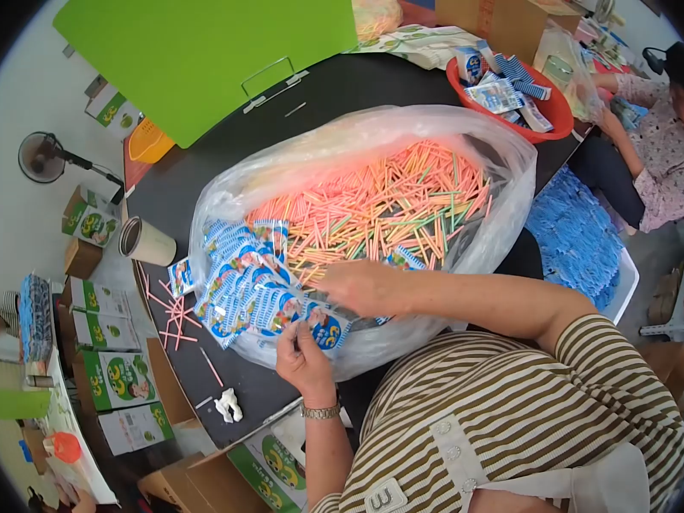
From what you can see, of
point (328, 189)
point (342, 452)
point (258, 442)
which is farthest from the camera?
point (258, 442)

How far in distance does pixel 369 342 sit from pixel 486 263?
204 mm

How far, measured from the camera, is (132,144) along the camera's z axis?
0.59 m

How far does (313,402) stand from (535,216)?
2.162 ft

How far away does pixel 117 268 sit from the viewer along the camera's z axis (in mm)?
1406

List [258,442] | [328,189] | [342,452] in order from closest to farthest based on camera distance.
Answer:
[342,452]
[328,189]
[258,442]

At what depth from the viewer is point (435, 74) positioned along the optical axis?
1.739 feet

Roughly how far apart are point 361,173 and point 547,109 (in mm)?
462

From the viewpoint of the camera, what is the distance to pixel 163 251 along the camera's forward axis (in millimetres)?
473

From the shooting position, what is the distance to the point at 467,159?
427mm

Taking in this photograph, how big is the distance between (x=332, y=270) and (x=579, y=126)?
760 mm

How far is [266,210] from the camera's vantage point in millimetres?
467

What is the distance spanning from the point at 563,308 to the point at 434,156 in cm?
33.7

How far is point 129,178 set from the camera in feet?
2.19

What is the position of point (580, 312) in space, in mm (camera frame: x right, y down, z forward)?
(275, 62, 203)

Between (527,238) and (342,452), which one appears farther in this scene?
(527,238)

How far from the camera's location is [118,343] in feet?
3.25

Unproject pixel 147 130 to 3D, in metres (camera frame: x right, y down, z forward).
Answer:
(-0.659, -0.433, 0.628)

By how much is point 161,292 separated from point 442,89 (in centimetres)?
84.2

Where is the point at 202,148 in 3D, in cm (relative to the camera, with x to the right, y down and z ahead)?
(-39.1, -30.3, 61.4)

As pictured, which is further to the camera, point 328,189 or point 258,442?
point 258,442

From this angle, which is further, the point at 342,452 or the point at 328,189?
the point at 328,189

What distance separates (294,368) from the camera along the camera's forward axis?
31.0 cm
